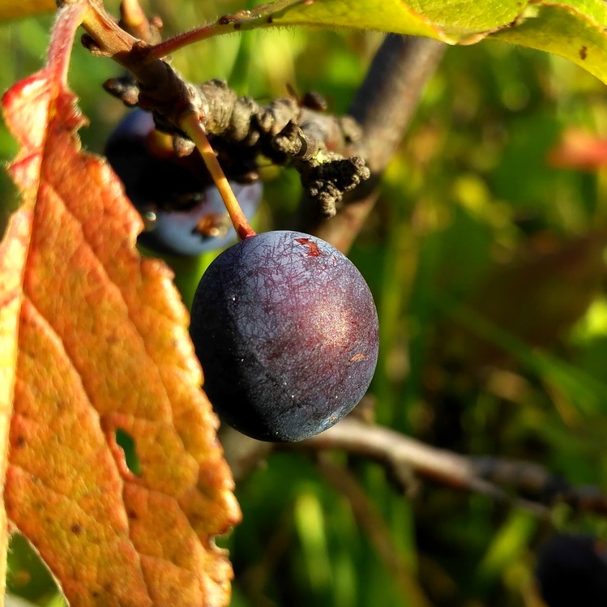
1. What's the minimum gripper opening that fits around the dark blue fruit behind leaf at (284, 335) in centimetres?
1 centimeter
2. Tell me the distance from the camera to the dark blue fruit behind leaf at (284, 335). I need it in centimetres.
6 centimeters
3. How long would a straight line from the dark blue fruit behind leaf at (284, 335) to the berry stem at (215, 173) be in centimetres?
1 centimeter
